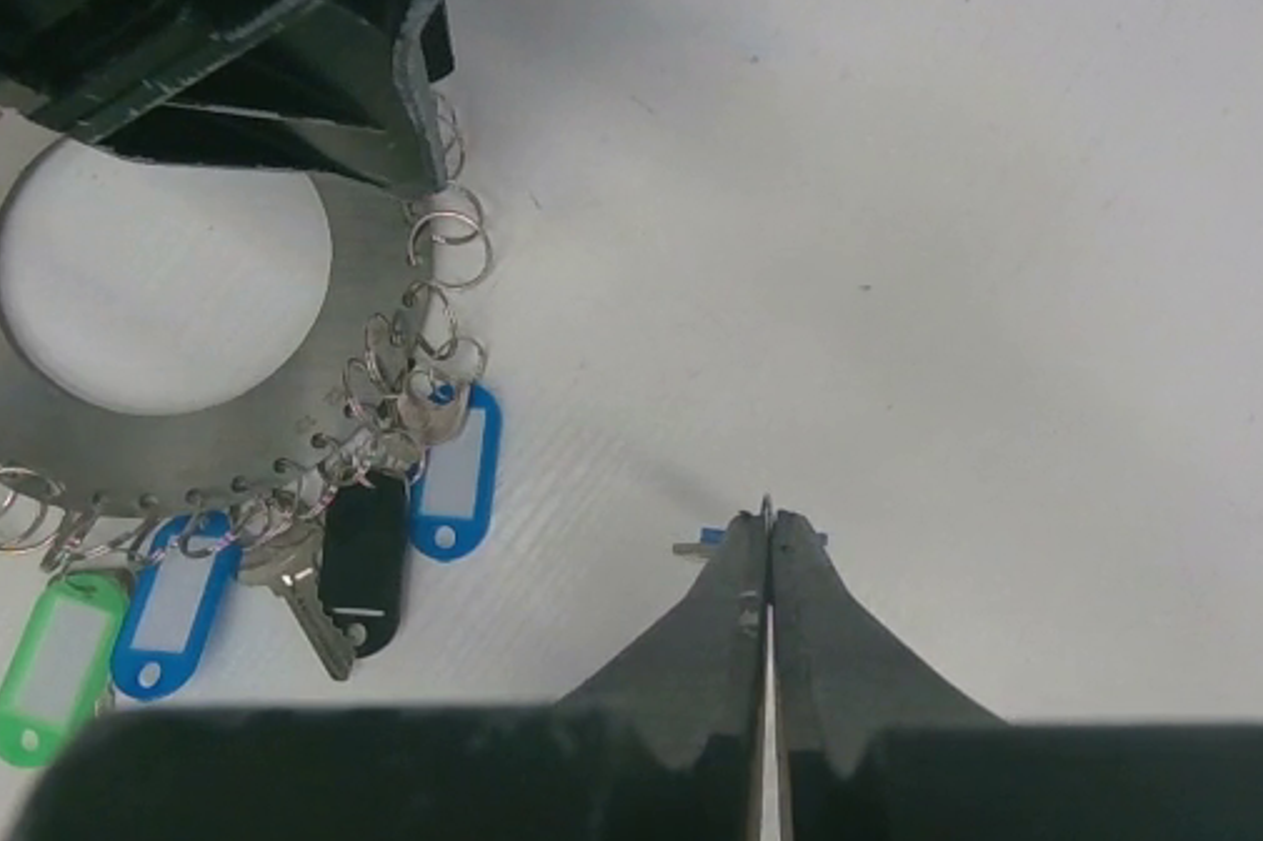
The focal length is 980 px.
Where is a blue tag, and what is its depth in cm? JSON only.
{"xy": [178, 594], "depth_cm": 25.0}
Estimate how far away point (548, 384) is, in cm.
27.2
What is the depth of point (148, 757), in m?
0.033
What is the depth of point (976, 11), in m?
0.307
